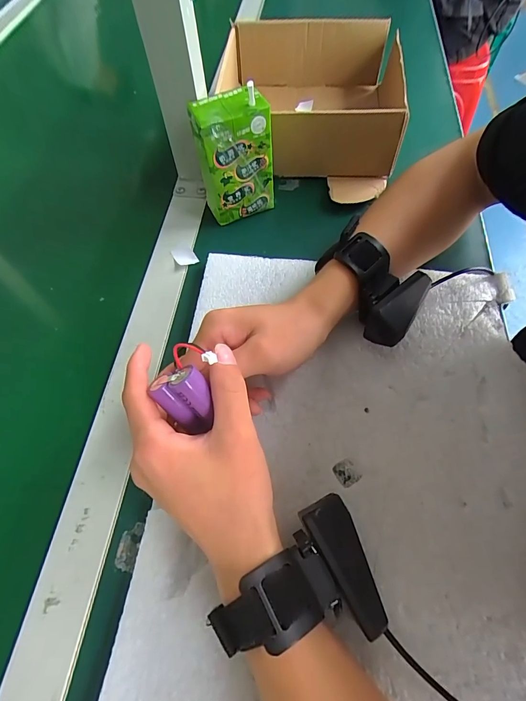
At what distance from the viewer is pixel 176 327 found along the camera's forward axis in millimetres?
329

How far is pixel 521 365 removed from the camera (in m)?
0.293

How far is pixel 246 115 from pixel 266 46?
311 millimetres

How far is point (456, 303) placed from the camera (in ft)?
1.068

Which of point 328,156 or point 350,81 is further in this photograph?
point 350,81

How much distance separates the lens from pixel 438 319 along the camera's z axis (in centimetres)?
31.8

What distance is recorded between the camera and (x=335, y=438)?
0.273 m

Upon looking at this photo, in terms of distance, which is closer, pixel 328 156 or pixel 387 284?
pixel 387 284

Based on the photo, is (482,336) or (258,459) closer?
(258,459)

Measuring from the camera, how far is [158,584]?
0.230 m

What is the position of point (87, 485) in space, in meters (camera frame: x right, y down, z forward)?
(-0.131, 0.100, 0.269)

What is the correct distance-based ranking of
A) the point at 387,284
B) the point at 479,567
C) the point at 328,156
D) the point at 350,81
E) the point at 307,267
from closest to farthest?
the point at 479,567
the point at 387,284
the point at 307,267
the point at 328,156
the point at 350,81

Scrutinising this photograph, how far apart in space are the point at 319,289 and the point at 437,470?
0.156 m

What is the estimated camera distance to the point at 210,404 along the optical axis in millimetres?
209

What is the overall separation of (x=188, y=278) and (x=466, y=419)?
0.273 m

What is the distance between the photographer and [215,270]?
0.344 m

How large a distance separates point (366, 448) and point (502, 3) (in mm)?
1356

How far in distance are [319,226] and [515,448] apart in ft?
0.912

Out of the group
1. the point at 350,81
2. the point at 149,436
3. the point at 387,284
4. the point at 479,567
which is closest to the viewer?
the point at 149,436

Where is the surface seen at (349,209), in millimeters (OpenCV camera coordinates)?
(93, -152, 390)

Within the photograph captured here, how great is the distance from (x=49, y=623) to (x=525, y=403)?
36.5 centimetres

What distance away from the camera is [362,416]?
281 mm

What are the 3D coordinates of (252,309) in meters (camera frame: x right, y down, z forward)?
(-0.008, -0.029, 0.254)
